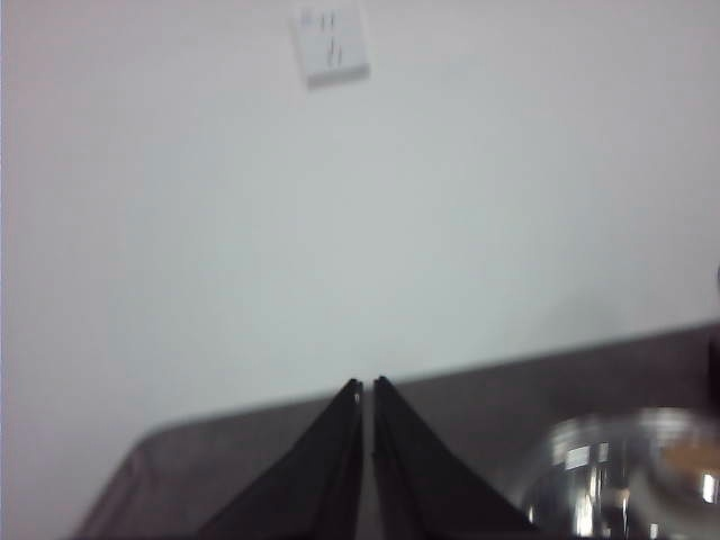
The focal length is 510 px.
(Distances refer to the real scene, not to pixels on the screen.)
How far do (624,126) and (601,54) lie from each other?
0.106 meters

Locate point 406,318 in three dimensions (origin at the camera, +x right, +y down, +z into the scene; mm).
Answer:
(50, 77, 792)

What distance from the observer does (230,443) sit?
2.474ft

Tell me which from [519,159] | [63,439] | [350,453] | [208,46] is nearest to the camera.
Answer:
[350,453]

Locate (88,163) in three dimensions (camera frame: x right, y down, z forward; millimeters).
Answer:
(-390, -144, 702)

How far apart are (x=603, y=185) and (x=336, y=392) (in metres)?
0.513

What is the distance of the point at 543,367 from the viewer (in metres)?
0.808

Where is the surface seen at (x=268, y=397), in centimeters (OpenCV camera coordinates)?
(-16.8, 20.4, 81.2)

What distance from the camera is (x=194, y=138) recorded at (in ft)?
2.309

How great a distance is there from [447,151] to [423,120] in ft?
0.178

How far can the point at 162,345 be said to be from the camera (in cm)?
77.6

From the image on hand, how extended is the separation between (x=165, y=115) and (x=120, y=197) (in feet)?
0.431

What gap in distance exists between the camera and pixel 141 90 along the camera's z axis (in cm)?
68.4

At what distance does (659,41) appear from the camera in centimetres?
71.2

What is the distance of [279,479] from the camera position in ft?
0.264

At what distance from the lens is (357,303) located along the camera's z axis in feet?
2.557

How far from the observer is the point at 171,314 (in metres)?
0.764

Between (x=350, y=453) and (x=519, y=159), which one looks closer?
(x=350, y=453)

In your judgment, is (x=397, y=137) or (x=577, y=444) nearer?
(x=577, y=444)

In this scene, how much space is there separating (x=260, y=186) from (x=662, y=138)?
58.4cm

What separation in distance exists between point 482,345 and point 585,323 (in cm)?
16.9

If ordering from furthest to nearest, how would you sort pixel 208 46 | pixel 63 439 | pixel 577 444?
pixel 63 439, pixel 208 46, pixel 577 444
